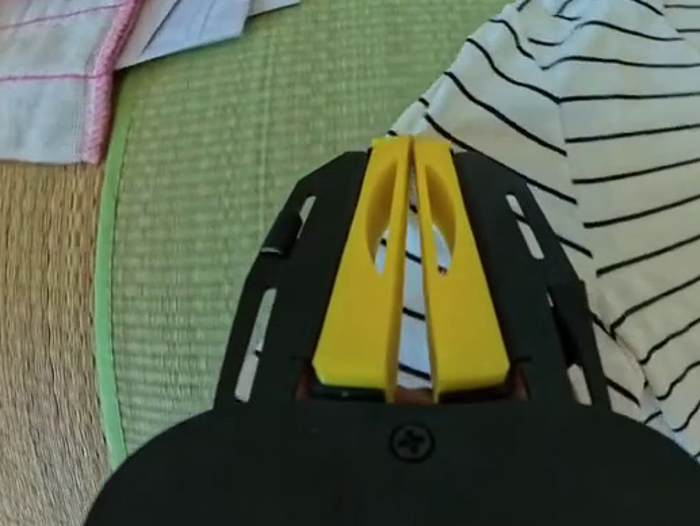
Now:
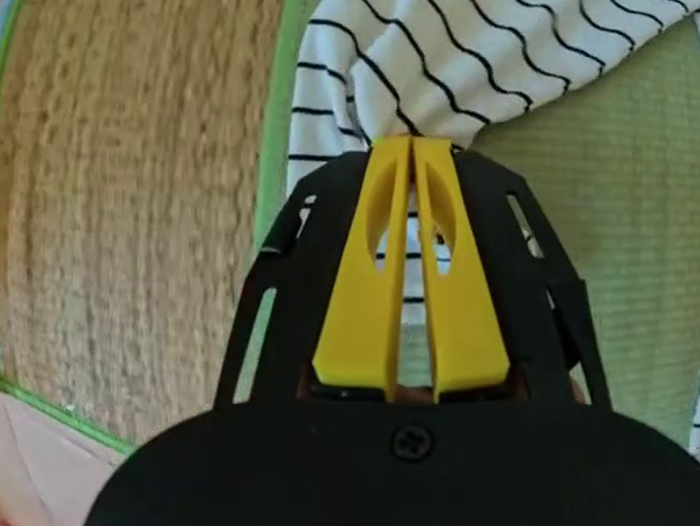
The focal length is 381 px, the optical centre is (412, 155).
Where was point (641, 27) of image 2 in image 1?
hidden
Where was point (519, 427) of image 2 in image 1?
on the gripper
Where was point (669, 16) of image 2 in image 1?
hidden
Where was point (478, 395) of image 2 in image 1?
on the gripper
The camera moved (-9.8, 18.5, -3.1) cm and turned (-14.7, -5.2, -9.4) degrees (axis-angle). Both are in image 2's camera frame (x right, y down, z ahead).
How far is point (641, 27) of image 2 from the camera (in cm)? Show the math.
Match in image 1: hidden, so can't triangulate
Depth ≈ 20.4 cm
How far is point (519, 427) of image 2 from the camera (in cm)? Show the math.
Match in image 1: it moves with the camera, so can't triangulate
Depth ≈ 4.8 cm
